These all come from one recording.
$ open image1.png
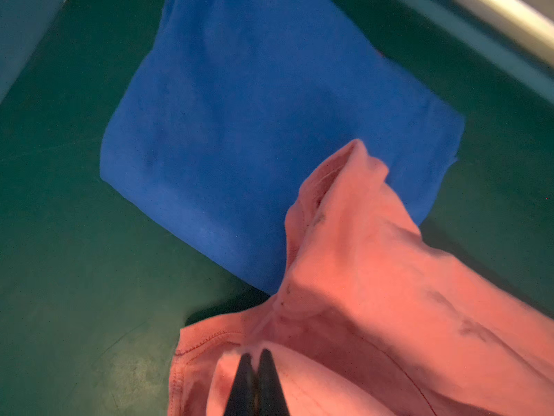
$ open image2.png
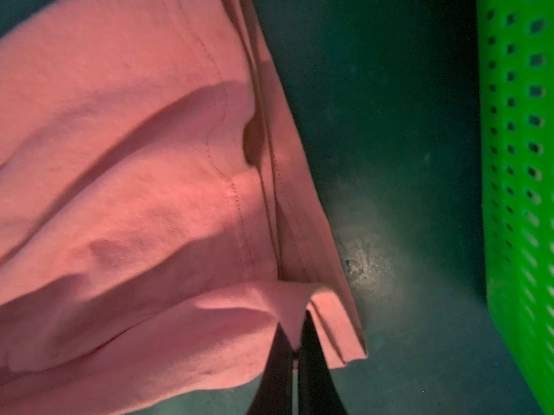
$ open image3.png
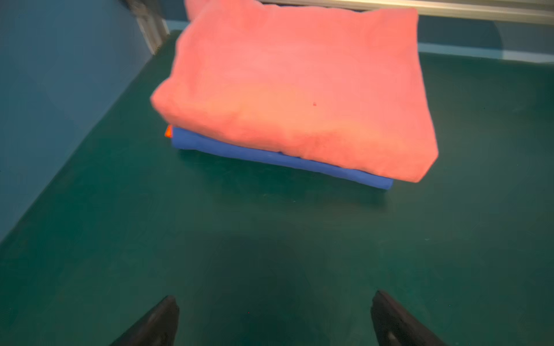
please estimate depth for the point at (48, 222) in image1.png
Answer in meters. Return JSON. {"estimate_m": 0.193}
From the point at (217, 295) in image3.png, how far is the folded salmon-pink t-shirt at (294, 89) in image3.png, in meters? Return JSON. {"estimate_m": 0.169}
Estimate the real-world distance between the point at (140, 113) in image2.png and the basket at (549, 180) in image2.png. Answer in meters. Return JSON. {"estimate_m": 0.154}
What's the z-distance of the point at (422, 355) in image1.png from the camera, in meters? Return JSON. {"estimate_m": 0.191}
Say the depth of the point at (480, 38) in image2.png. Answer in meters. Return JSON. {"estimate_m": 0.086}
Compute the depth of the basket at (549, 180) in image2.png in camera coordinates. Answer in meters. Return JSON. {"estimate_m": 0.068}
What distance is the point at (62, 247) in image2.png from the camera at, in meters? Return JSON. {"estimate_m": 0.128}
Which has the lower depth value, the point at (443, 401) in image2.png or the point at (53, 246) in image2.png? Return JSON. {"estimate": "point at (53, 246) in image2.png"}
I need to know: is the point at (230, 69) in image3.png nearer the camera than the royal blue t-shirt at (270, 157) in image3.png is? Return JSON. {"estimate": true}
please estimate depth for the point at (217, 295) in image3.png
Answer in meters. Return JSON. {"estimate_m": 0.157}
